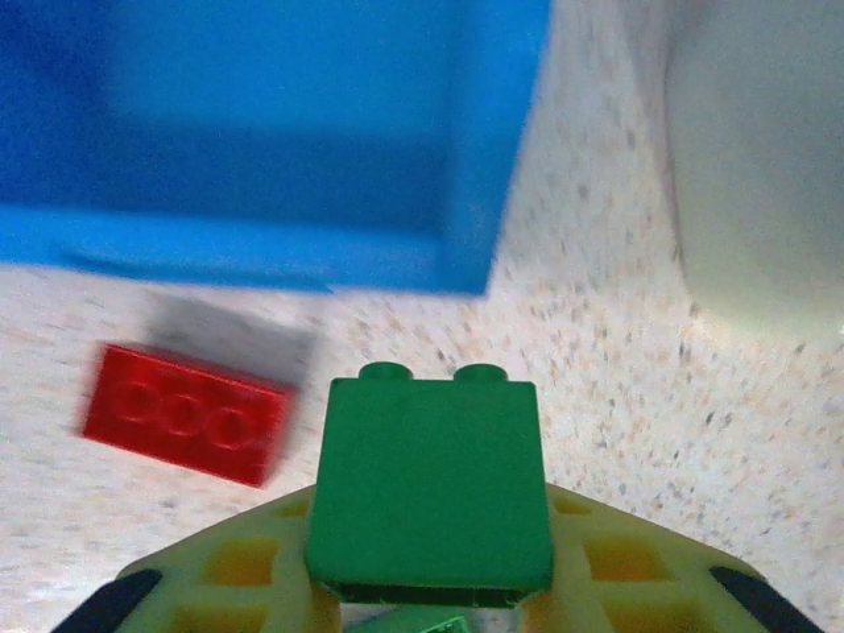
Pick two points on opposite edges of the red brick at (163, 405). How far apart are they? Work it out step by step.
Physical size ≈ 6.5 cm
Edges: (91, 385), (285, 440)
Size in pixels = sqrt((285 - 91)^2 + (440 - 385)^2) = 202 px
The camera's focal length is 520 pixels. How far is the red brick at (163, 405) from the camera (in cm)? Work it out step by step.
Depth = focal length * physical size / size in pixels = 520 * 6.5 / 202 = 16.7 cm
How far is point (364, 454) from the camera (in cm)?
7.3
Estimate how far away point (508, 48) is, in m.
0.081
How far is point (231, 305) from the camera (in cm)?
18.8
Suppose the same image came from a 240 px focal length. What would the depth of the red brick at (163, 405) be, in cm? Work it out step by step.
Depth = focal length * physical size / size in pixels = 240 * 6.5 / 202 = 7.7 cm
